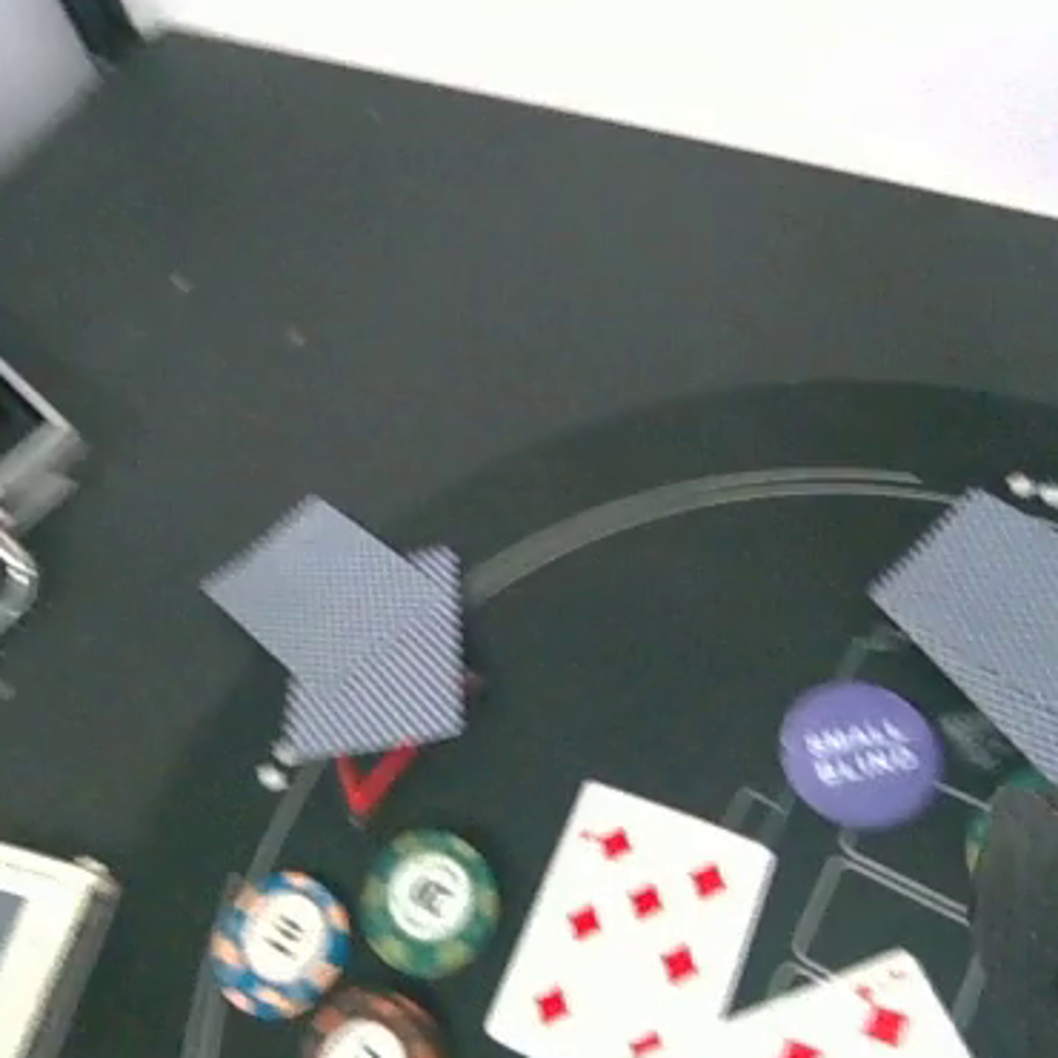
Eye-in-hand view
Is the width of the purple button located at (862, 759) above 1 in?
yes

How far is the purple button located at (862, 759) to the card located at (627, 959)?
around 3.8 in

